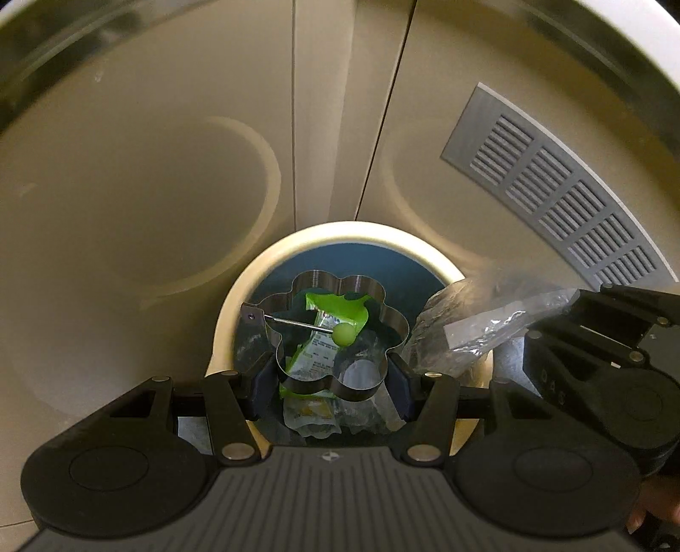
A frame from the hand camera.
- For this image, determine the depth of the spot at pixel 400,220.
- 37.6 centimeters
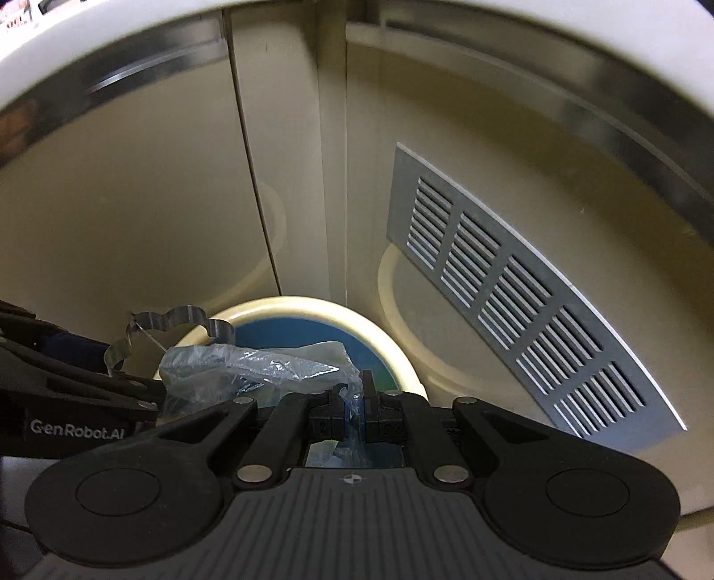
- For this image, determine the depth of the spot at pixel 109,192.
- 19.4 centimeters
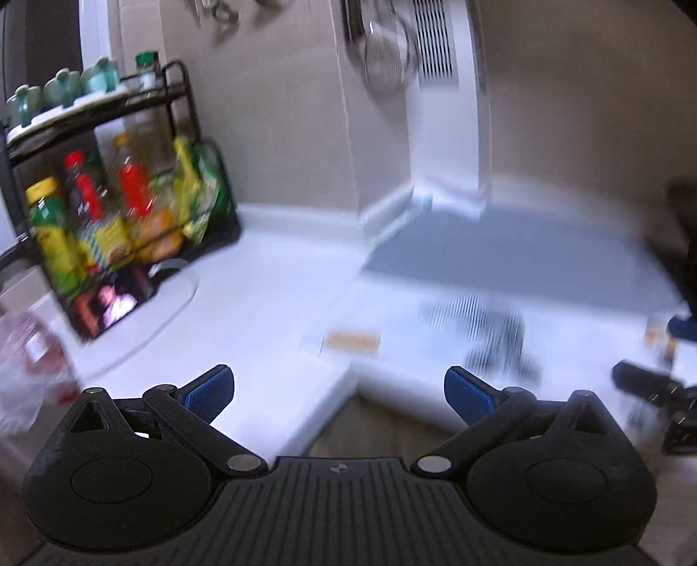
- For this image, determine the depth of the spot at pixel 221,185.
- 60.9 centimeters
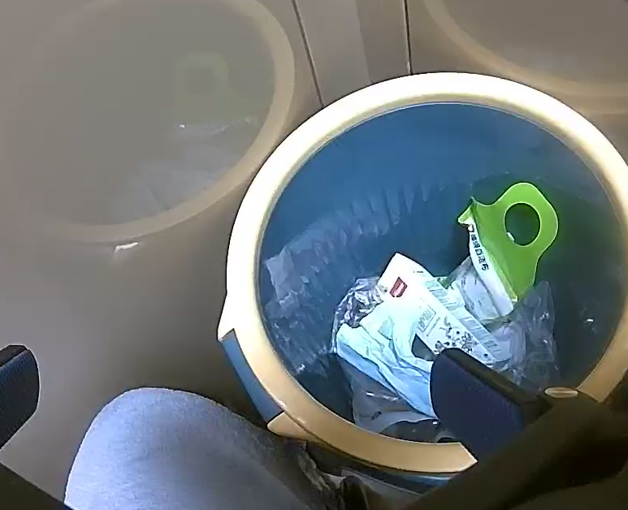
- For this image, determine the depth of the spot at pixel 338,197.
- 49.6 centimeters
